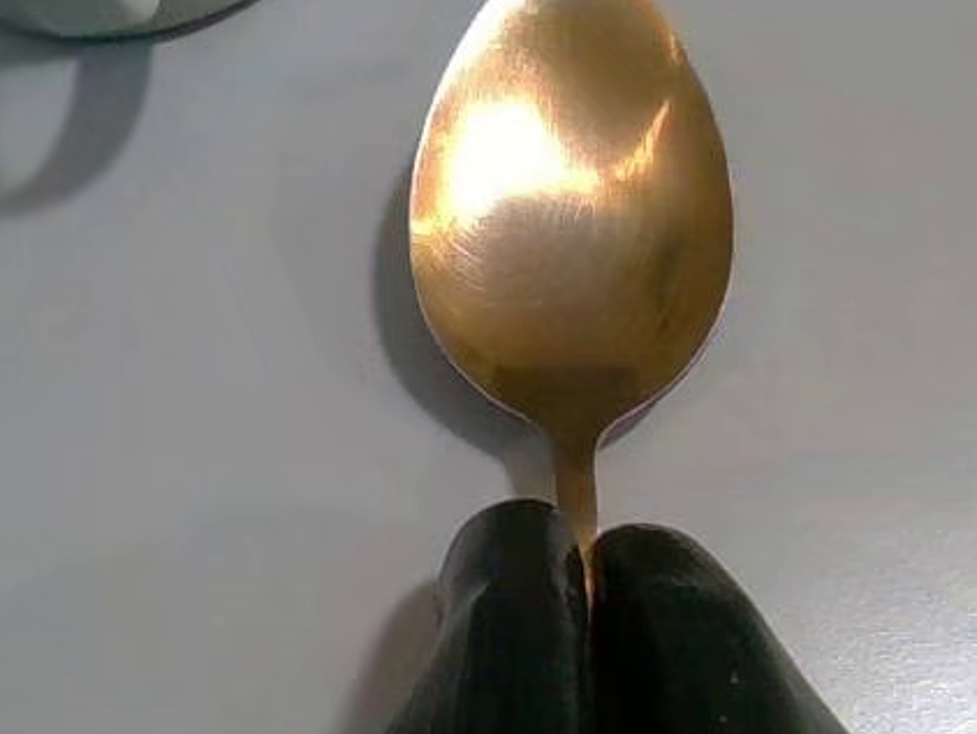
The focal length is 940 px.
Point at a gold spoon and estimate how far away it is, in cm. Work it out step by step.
Position in the image: (573, 195)
Endpoints: (415, 162), (711, 325)
Span in the image = sqrt((711 - 415)^2 + (325 - 162)^2) = 338 px
True span: about 4.3 cm
Depth = focal length * true span / span in the image = 940 * 4.3 / 338 = 12.0 cm
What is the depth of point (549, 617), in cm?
7.4
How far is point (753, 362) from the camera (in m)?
0.125
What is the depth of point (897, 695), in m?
0.112
